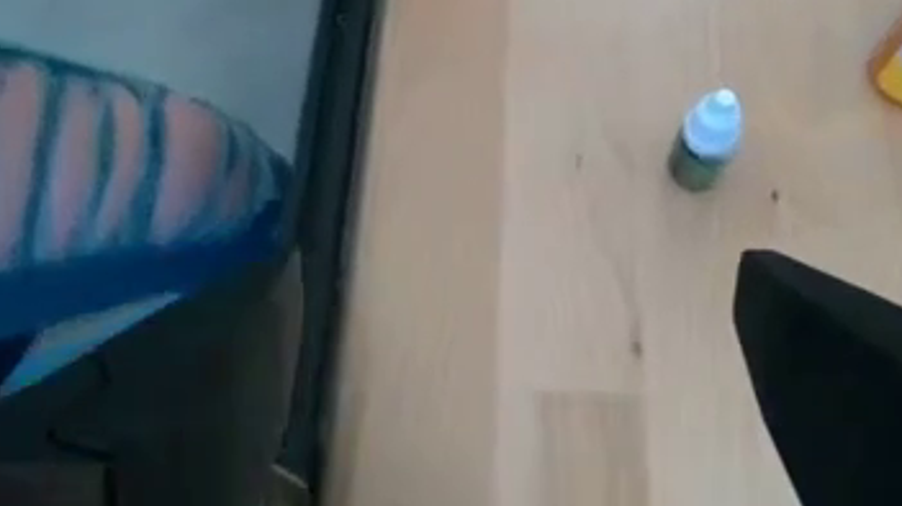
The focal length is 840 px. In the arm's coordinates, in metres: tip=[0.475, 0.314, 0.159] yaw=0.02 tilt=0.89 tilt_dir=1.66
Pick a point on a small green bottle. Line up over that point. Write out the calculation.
Small green bottle: at (713, 127)
Where the gripper would land: (526, 485)
Gap right in the image ≈ 0.063 m
Gap up in the image ≈ 0.102 m
Image right, in the arm's axes = (cos(yaw), sin(yaw)) = (cos(0.02), sin(0.02)) = (1.000, 0.020)
Image up, in the arm's axes = (-sin(yaw), cos(yaw)) = (-0.020, 1.000)
Move = gap right * image right + gap up * image up = 0.063 * (1.000, 0.020) + 0.102 * (-0.020, 1.000) = (0.061, 0.103) m
New position = tip + move = (0.475, 0.314) + (0.061, 0.103) = (0.536, 0.417) m
Distance to move = sqrt(0.061^2 + 0.103^2) = 0.120 m
Lined up before moving (within 0.02 m)? 0.120 >= 0.02, so no
